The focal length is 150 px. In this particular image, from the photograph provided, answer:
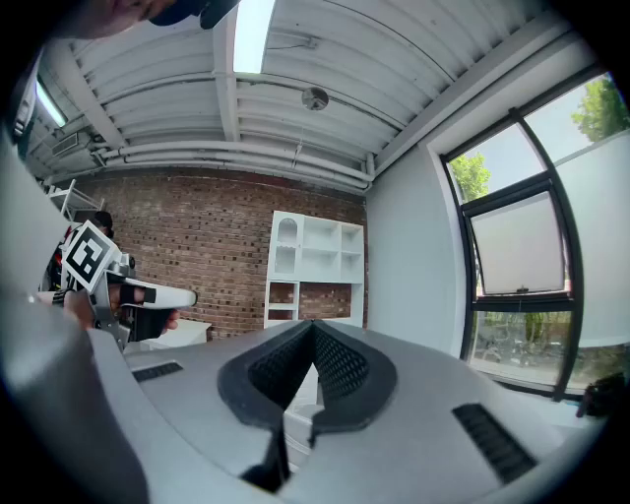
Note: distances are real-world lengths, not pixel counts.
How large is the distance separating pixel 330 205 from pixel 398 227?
91.9 centimetres

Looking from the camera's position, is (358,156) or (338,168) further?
(358,156)

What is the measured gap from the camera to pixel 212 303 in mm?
1305

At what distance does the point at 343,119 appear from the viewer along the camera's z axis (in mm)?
1304

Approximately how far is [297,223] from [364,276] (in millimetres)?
1185

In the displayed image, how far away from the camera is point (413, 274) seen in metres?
1.285

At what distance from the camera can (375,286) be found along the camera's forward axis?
5.905 feet

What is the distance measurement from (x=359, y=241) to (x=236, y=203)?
59.27 inches

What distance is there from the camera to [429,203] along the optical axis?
46.01 inches

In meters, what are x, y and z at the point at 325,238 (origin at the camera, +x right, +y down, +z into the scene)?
(0.110, -0.098, 1.734)

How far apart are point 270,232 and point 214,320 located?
1139 mm

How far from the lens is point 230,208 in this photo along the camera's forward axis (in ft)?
5.058

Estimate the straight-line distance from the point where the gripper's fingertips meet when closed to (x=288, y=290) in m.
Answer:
1.558

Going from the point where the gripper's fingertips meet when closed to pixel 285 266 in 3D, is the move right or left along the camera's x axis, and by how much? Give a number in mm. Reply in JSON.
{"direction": "left", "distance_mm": 274}

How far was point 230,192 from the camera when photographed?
61.76 inches

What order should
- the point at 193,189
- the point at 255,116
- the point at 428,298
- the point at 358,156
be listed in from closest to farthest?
the point at 428,298
the point at 255,116
the point at 193,189
the point at 358,156

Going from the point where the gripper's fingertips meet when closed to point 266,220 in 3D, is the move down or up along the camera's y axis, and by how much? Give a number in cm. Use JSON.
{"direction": "up", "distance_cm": 36.7}

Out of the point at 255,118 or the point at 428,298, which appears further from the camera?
the point at 255,118

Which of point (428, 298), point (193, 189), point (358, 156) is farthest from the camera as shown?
point (358, 156)

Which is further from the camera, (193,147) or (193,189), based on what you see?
(193,189)

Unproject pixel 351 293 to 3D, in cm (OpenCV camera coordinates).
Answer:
(43.6, 57.0, 172.4)

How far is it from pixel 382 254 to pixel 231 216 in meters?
1.856

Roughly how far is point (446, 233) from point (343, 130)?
154.3cm

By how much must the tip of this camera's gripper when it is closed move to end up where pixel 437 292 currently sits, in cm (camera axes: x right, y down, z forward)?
(103.7, 33.6, 91.1)

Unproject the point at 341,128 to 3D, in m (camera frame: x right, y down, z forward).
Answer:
(0.290, -1.373, 1.431)

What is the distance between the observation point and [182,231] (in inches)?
51.78

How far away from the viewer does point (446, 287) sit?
93.3cm
